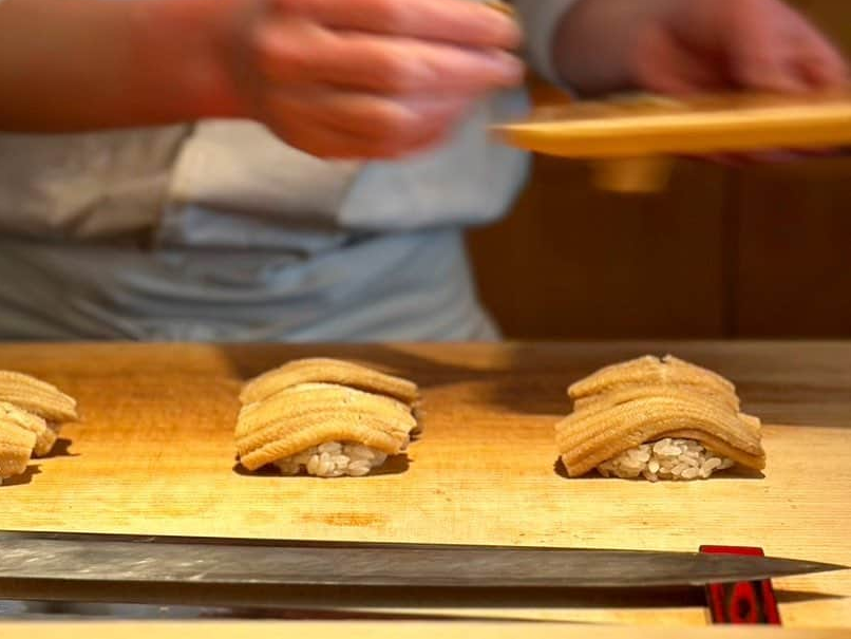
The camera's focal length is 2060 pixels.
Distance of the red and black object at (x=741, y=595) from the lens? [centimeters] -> ~55.9 cm
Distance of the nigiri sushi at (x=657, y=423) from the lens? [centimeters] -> ~63.7 cm
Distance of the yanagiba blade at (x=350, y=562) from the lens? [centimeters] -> ~57.4 cm
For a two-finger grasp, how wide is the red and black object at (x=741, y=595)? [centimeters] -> ~1.9 cm
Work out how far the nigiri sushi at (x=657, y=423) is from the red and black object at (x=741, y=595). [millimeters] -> ~90 mm
